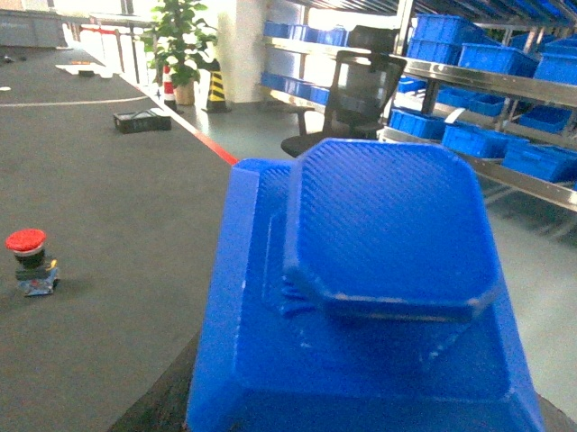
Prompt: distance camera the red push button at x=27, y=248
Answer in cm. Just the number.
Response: 41.2

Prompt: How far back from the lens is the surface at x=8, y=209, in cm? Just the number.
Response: 62.7

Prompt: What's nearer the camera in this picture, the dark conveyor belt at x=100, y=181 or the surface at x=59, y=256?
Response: surface at x=59, y=256

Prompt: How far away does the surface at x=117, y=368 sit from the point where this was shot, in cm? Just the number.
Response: 37.1

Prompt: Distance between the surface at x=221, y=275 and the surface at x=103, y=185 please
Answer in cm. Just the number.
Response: 78.2

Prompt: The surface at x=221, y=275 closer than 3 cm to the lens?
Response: No

